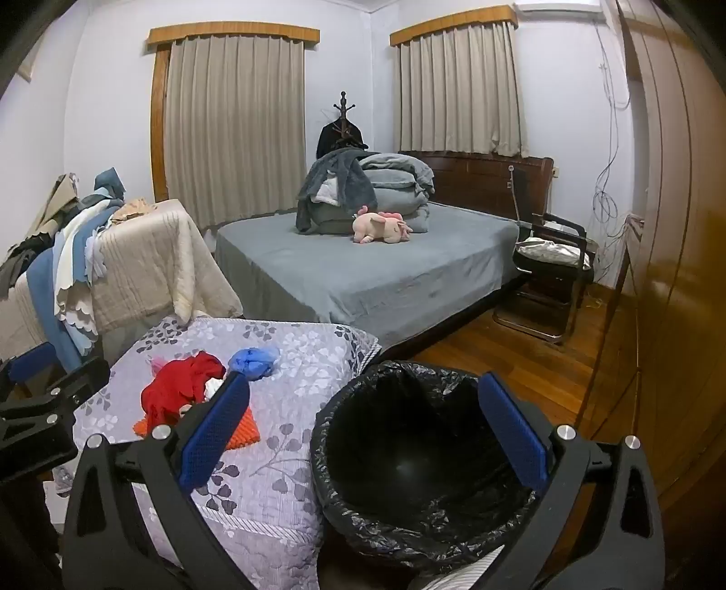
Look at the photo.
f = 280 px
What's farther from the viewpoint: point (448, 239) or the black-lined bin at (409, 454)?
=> Point (448, 239) is more distant.
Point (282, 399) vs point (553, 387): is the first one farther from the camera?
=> no
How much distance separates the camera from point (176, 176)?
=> 1.93m.
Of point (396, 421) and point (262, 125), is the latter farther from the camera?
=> yes
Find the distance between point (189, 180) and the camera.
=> That's 2.03m.
